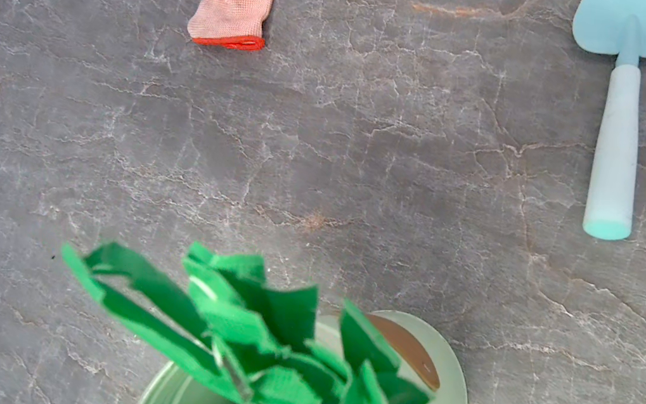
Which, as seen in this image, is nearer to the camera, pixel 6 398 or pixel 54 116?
pixel 6 398

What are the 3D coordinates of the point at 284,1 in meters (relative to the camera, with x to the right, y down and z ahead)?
(-0.026, -0.150, 0.370)

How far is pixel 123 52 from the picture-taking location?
1.406 ft

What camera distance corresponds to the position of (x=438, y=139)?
0.960 ft

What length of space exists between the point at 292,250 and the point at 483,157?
0.491 feet

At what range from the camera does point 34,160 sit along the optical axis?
0.445 m

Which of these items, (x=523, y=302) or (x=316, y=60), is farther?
(x=316, y=60)

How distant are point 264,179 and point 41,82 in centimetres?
25.5

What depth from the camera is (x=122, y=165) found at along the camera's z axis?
402 millimetres

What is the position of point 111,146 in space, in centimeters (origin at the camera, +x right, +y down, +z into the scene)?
(-17.2, -4.1, 41.1)

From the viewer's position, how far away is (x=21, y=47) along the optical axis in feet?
1.587

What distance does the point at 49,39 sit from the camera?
1.545 feet

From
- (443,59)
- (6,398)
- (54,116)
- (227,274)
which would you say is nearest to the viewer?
(227,274)

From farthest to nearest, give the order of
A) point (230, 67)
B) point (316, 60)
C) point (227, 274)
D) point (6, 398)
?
point (6, 398), point (230, 67), point (316, 60), point (227, 274)

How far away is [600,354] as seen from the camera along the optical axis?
8.77 inches

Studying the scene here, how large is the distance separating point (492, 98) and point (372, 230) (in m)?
0.119

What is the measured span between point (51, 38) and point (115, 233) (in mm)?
200

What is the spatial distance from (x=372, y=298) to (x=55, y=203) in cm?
29.7

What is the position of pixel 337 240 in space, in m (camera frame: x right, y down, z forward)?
(0.013, 0.026, 0.308)

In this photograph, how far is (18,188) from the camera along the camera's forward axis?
44.6 centimetres

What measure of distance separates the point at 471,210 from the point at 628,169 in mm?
96

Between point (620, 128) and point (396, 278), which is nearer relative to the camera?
point (620, 128)

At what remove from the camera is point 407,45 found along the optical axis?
1.041ft
